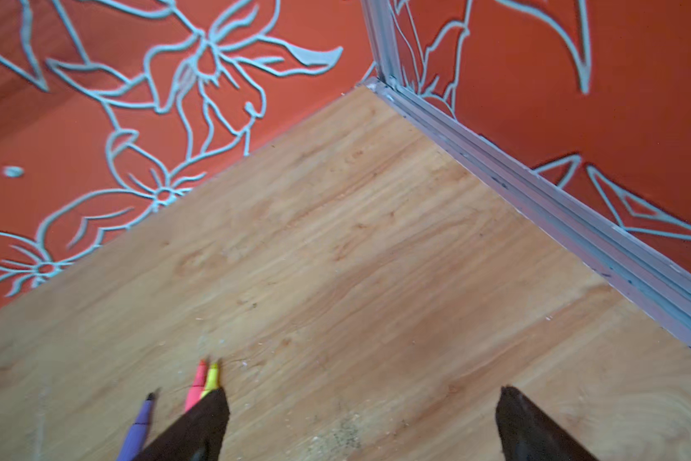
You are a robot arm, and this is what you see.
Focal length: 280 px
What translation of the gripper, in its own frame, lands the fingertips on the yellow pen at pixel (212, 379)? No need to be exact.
Left by 14 centimeters, then down by 15 centimeters, then forward by 13 centimeters.
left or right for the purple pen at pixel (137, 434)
Left.
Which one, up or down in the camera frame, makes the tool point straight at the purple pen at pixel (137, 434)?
Down.
